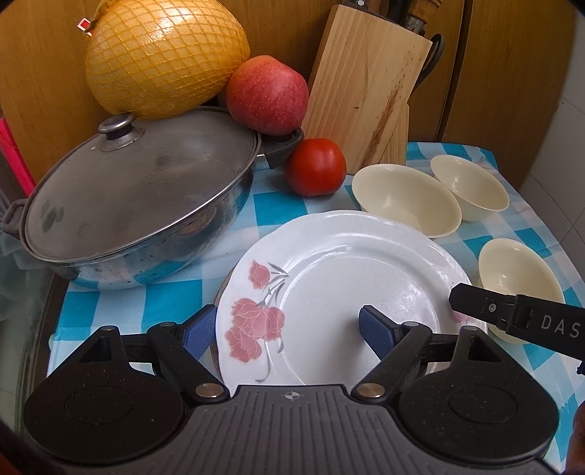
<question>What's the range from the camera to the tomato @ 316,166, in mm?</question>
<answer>273</answer>
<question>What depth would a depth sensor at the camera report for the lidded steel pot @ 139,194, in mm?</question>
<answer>173</answer>
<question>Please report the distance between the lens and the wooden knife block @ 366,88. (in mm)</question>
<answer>258</answer>
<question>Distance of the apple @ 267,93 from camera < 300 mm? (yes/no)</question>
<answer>yes</answer>
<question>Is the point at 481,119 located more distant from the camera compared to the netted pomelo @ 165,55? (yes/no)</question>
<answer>yes</answer>
